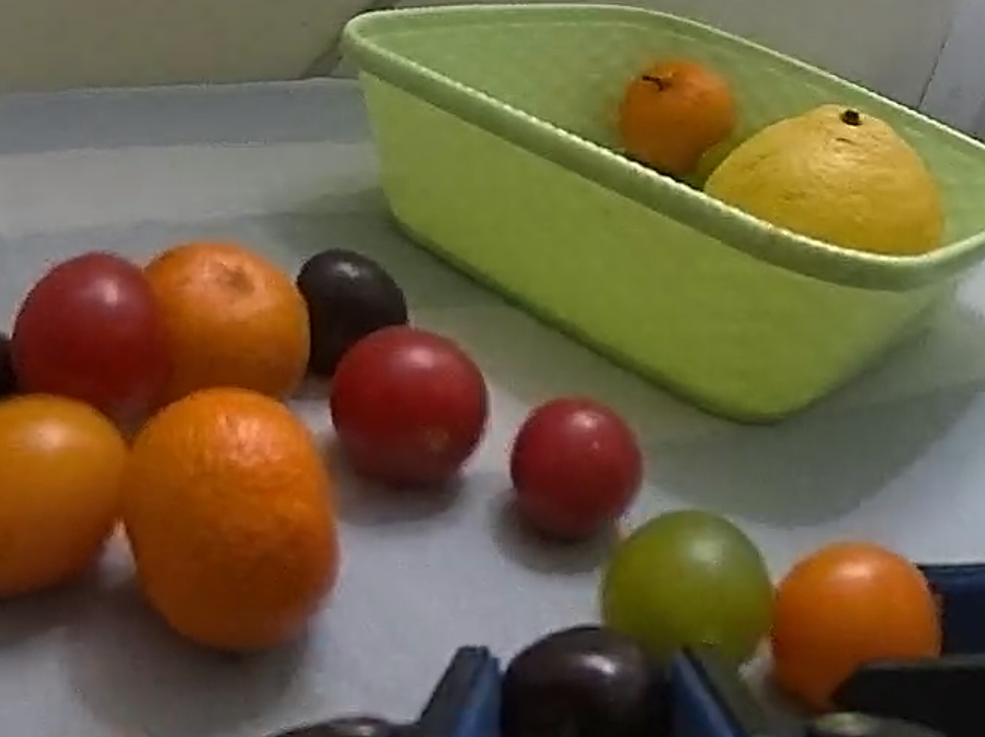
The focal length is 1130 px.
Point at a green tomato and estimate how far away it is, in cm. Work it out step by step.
Pixel: (687, 584)
Endpoints: (601, 581), (774, 588)
Size in pixels = √((774 − 601)² + (588 − 581)²) = 173 px
Real size ≈ 2.8 cm
Distance = focal length × real size ÷ size in pixels = 1130 × 2.8 ÷ 173 = 18.3 cm
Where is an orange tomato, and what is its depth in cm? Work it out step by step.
Pixel: (854, 621)
Endpoints: (771, 654), (925, 578)
Size in pixels = √((925 − 771)² + (654 − 578)²) = 172 px
Real size ≈ 2.9 cm
Distance = focal length × real size ÷ size in pixels = 1130 × 2.9 ÷ 172 = 19.1 cm
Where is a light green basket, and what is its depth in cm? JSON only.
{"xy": [576, 237], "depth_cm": 25.4}
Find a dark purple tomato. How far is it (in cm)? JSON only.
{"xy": [586, 706], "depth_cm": 15.0}
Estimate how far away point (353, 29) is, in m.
0.285
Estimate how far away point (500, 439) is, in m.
0.229
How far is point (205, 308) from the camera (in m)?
0.192
